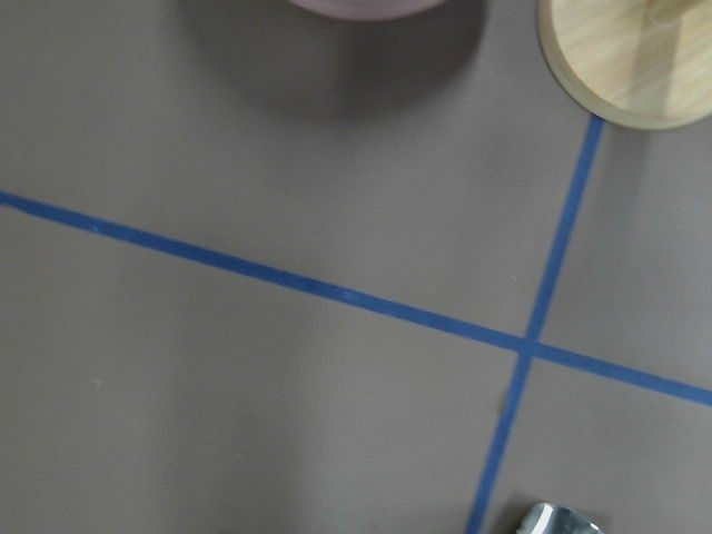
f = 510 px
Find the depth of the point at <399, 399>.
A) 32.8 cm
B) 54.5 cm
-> A)
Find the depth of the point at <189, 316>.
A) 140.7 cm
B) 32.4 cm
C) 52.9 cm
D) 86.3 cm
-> B)
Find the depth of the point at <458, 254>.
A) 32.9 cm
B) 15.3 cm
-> A)
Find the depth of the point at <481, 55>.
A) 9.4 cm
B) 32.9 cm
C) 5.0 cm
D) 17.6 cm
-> B)
